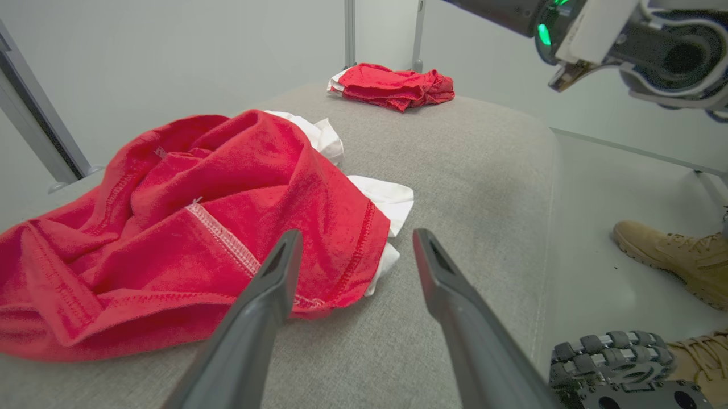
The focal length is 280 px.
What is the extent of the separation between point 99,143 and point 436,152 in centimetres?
65.2

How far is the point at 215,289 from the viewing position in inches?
5.89

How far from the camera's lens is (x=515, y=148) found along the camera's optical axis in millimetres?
392

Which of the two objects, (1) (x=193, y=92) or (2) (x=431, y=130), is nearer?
(2) (x=431, y=130)

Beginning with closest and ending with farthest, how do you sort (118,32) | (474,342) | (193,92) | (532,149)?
(474,342) → (532,149) → (118,32) → (193,92)

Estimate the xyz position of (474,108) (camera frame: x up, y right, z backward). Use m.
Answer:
(0.159, 0.204, -0.509)

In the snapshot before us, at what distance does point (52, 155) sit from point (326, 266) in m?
0.653

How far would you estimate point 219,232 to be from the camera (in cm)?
15.9

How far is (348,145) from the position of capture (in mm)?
376

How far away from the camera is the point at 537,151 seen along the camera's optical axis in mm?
388

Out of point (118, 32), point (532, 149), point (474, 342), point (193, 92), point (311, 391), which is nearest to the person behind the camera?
point (474, 342)

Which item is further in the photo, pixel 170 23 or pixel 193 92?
pixel 193 92

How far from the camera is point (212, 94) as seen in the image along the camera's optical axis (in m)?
0.701

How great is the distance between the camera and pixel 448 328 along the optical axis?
74 mm

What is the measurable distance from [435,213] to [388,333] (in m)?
0.128

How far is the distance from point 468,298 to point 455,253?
170 millimetres

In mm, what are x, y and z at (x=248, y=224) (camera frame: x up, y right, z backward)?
(-16, -65, -163)

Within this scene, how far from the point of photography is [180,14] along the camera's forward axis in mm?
580

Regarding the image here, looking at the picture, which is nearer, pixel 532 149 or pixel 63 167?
pixel 532 149

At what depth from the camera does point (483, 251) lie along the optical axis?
0.238 meters

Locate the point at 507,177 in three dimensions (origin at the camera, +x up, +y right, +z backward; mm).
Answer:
(22, 169, -329)

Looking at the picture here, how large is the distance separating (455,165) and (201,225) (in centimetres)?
28.1

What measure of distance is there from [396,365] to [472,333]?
0.394 ft
